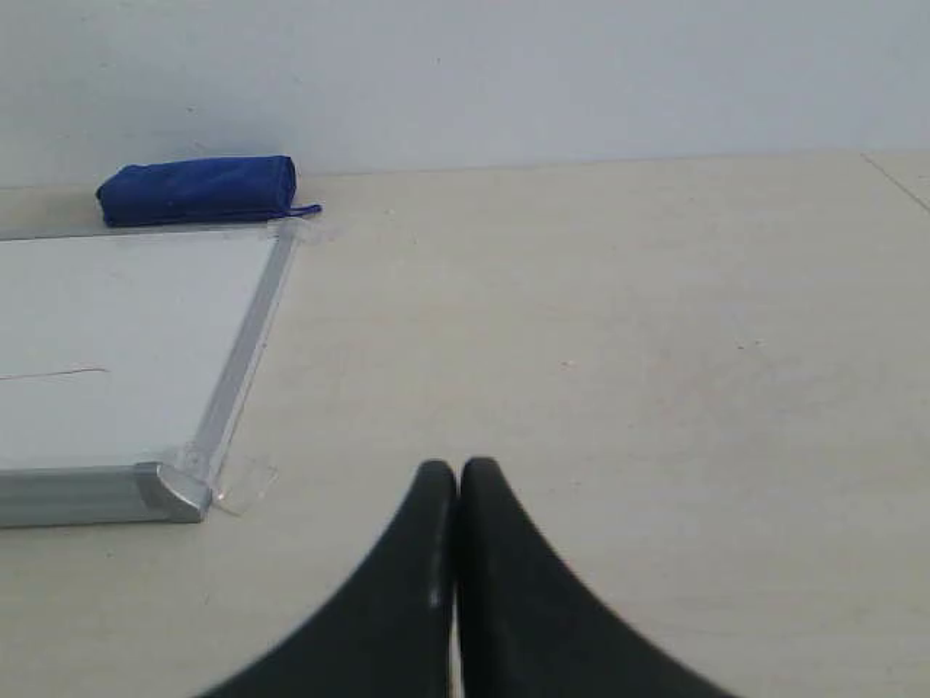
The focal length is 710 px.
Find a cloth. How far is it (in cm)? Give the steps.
Pixel: (198, 191)
Edge pixels: (96, 195), (295, 188)
Span in the image = √((295 − 96)² + (195 − 188)²) = 199 px
Actual span ≈ 15.5 cm
Distance = focal length × actual span / span in the image = 710 × 15.5 / 199 = 55.3 cm
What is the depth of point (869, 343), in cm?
42.3
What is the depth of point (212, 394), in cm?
41.2
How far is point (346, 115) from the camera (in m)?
0.634
